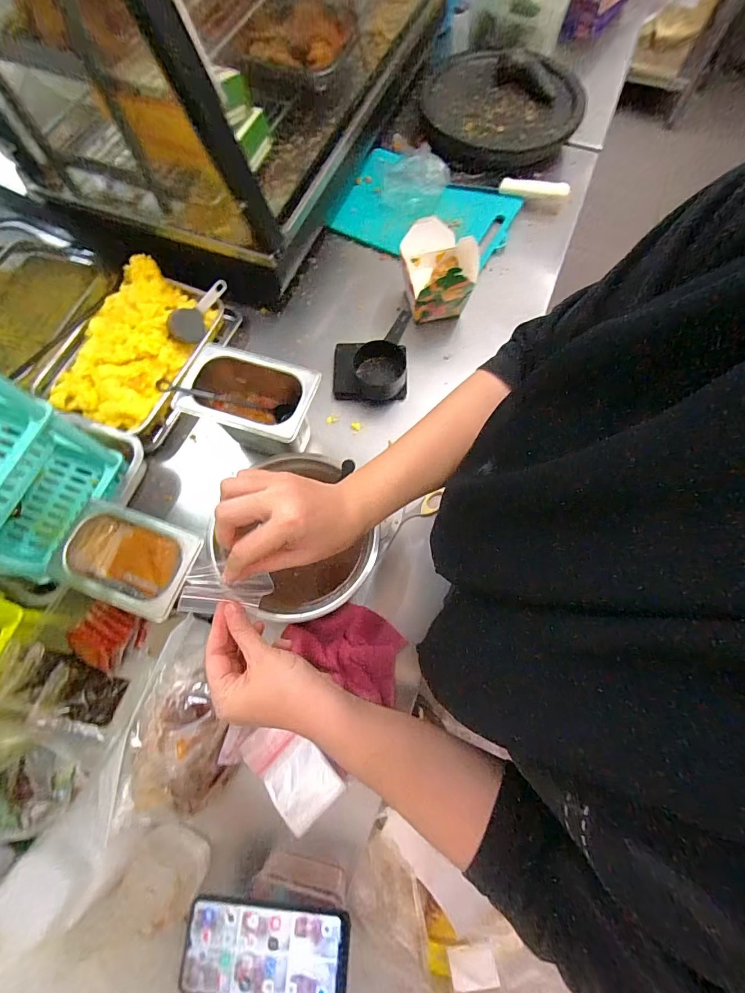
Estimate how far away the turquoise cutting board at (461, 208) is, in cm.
84.0
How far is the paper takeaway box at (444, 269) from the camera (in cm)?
72.8
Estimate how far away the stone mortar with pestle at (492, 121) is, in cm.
88.7
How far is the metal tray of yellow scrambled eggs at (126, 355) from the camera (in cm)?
69.3
